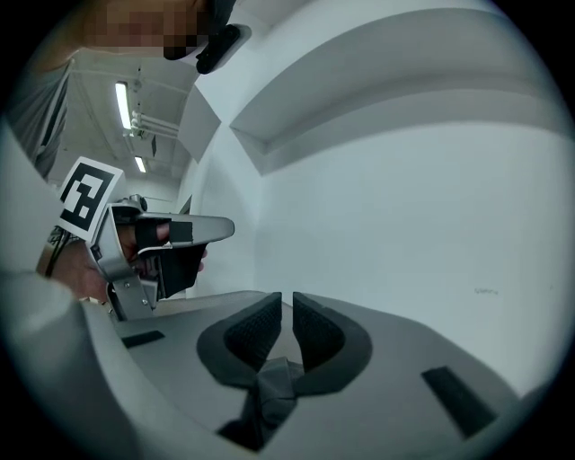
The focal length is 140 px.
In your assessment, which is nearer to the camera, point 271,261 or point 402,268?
point 402,268

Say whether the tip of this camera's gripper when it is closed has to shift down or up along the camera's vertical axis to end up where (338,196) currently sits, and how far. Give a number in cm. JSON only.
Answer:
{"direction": "up", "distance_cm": 11.9}

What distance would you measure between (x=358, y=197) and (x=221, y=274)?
1.342 feet

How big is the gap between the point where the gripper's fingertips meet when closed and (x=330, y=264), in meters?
0.186

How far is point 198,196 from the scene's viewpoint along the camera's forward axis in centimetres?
40.5

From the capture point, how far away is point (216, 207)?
0.369m

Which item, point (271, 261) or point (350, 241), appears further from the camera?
point (271, 261)

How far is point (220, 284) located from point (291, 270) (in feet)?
0.731

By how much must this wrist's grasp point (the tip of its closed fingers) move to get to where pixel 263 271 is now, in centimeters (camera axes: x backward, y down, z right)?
(-30.7, 8.4, -7.0)

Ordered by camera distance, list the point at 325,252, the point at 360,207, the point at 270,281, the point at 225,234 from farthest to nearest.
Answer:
the point at 270,281, the point at 325,252, the point at 360,207, the point at 225,234

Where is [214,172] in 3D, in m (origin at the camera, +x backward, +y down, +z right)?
(-0.359, -0.166, -0.220)

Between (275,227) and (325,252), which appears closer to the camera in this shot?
(325,252)

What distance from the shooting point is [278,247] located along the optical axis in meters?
0.379

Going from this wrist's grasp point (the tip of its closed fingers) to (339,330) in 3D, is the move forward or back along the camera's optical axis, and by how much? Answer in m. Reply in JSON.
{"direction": "back", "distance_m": 0.049}

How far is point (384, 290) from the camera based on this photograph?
0.188 meters

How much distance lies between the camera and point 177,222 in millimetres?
108

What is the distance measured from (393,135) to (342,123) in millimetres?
124

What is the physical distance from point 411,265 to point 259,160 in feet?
1.731

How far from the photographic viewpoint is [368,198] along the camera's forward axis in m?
0.222

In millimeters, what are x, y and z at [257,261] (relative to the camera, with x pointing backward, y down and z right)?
(-441, 112, -103)

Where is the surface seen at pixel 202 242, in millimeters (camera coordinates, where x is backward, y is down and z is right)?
(-128, 14, -89)

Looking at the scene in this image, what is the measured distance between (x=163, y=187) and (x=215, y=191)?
5.522 m

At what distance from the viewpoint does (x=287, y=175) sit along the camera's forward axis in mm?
376

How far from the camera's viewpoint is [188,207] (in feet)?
5.354

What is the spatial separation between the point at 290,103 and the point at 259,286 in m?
0.553

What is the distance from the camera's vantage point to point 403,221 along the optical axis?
17.9 centimetres

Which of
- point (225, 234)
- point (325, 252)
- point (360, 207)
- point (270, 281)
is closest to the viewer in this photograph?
point (225, 234)
